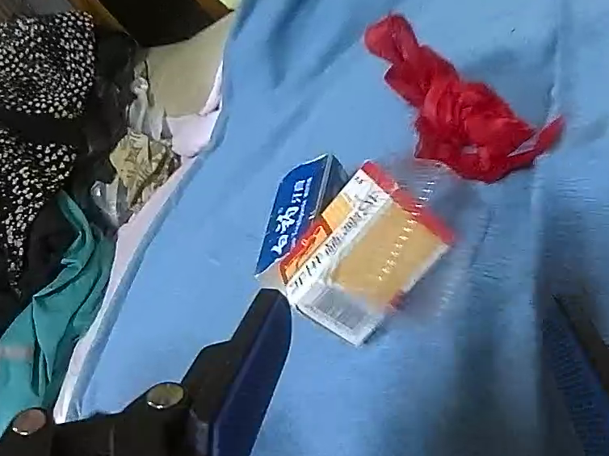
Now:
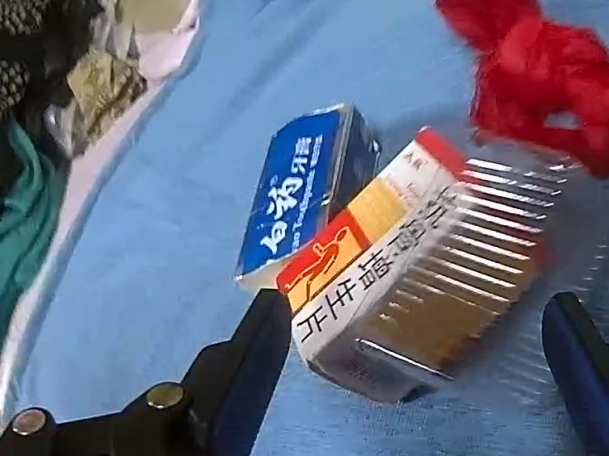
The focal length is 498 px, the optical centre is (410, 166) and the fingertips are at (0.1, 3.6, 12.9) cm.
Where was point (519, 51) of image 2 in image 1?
[433, 104]
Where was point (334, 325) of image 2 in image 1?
[310, 279]
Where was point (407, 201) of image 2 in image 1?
[353, 203]
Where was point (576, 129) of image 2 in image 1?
[476, 151]
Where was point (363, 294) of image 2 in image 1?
[326, 259]
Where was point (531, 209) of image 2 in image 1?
[425, 200]
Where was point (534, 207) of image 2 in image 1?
[426, 198]
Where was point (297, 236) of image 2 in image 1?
[294, 241]
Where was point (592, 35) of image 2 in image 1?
[482, 86]
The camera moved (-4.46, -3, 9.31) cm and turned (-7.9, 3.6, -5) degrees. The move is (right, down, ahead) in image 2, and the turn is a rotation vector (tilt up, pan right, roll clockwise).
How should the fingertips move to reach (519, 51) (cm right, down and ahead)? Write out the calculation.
In image 1: (433, 104)
Lens distortion: small
Corrected for the turn = (433, 104) rotated by (7.9, -3.6, 5) degrees = (410, 34)
Parallax in x = 410 - 519 = -109 px
Pixels from centre = 410 - 410 = 0 px
Depth = (focal length * move right - pixels from centre * move ahead) / parallax = (498 * (-4.46) - 0 * 9.31) / (-109) = (-2221.08 - 0) / (-109) = -2221.08 / (-109) = 20.4 cm
Right of the camera ~ 4.6 cm
Down from the camera ~ -4.9 cm
From the fingertips = (right, down, depth) - fingertips = (4.6, -4.9, 20.4) - (0.1, 3.6, 12.9) = (4.5, -8.5, 7.5) cm
Between the fingers? no
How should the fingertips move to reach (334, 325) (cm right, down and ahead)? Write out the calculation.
In image 1: (310, 279)
Lens distortion: small
Corrected for the turn = (310, 279) rotated by (7.9, -3.6, 5) degrees = (273, 199)
Parallax in y = 199 - 325 = -126 px
Pixels from centre = 199 - 166 = 33 px
Depth = (focal length * move down - pixels from centre * move ahead) / parallax = (498 * (-3) - 33 * 9.31) / (-126) = (-1494 - 307.23) / (-126) = -1801.23 / (-126) = 14.3 cm
Right of the camera ~ -2.3 cm
Down from the camera ~ 4.8 cm
From the fingertips = (right, down, depth) - fingertips = (-2.3, 4.8, 14.3) - (0.1, 3.6, 12.9) = (-2.4, 1.2, 1.4) cm
Between the fingers? maybe
